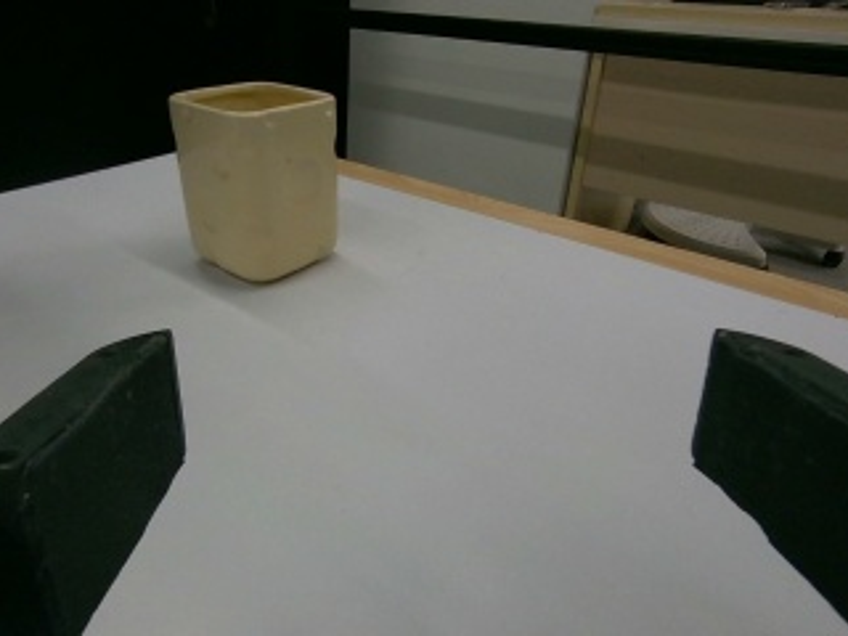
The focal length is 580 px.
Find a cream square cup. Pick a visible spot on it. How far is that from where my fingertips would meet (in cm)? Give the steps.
Where the fingertips would meet: pixel (433, 361), depth ≈ 11.2 cm
Cream square cup: pixel (255, 128), depth ≈ 31.7 cm
Forward = object depth - fingertip depth = 31.7 - 11.2 = 20.5 cm
Right of the fingertips ≈ -8.2 cm
Down from the fingertips ≈ -11.4 cm
Total distance = sqrt(forward^2 + right^2 + down^2) = sqrt(20.5^2 + (-8.2)^2 + (-11.4)^2) = 24.8 cm
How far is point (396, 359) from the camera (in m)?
0.308
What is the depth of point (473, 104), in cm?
156.9
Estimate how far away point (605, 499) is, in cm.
22.9
